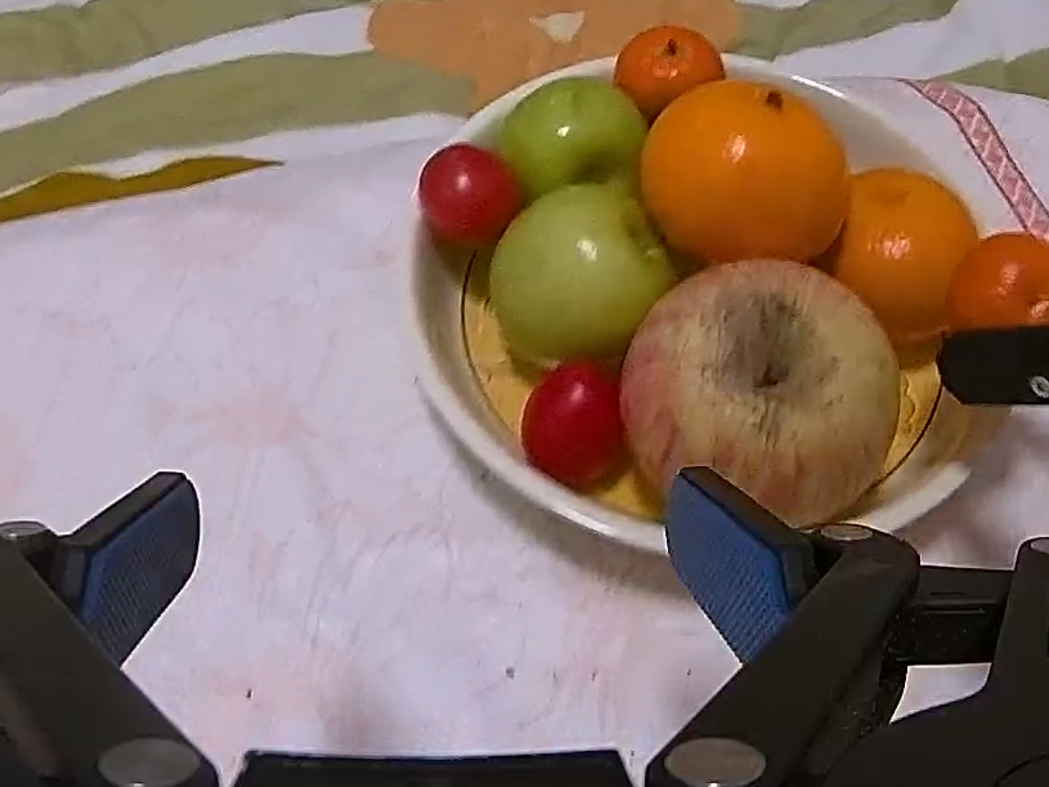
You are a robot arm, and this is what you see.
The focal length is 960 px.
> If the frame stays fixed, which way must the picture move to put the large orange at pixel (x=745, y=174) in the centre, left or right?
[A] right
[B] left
B
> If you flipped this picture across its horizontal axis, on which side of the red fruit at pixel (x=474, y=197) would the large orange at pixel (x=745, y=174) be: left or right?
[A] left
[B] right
B
